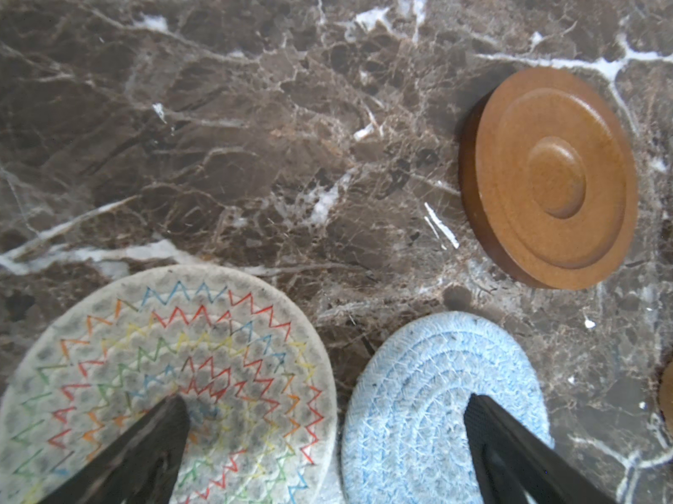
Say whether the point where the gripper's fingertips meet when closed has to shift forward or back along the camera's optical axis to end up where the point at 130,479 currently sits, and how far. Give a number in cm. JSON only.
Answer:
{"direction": "back", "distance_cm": 2.8}

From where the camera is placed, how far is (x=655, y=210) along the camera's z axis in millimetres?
186

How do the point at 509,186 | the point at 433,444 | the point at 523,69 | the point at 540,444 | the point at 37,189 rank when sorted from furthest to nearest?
the point at 523,69 → the point at 509,186 → the point at 433,444 → the point at 37,189 → the point at 540,444

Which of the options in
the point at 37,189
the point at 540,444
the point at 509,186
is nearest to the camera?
the point at 540,444

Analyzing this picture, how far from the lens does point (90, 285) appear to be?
0.096 meters

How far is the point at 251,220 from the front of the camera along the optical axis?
114 mm

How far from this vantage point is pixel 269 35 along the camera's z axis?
4.84 inches

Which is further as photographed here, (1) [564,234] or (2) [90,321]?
(1) [564,234]

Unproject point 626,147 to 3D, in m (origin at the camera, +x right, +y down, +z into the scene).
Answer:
(0.166, -0.056, 0.167)

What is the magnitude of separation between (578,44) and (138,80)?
24.5 cm

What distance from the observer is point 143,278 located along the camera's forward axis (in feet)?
0.308

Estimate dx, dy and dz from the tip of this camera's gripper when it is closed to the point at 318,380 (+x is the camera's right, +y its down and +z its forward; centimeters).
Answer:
(-0.3, -0.5, 1.4)

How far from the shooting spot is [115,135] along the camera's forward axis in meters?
0.103

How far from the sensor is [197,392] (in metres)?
0.097

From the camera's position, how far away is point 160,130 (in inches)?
4.21

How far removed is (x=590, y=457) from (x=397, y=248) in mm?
146

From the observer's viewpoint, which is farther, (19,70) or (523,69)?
(523,69)

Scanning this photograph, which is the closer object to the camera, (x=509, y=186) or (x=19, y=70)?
(x=19, y=70)

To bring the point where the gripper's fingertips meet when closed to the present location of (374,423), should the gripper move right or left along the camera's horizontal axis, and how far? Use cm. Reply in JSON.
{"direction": "right", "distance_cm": 1.9}

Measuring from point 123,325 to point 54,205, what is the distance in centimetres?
4.7

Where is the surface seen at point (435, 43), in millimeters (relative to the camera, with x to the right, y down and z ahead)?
(51, -102, 149)

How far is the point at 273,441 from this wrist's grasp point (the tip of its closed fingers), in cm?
2.5

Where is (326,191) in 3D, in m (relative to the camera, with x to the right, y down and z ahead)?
(-0.005, -0.025, 0.124)

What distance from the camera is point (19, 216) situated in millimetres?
92

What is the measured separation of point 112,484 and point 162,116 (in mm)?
109

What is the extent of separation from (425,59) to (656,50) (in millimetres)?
184

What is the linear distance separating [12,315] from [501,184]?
20.1cm
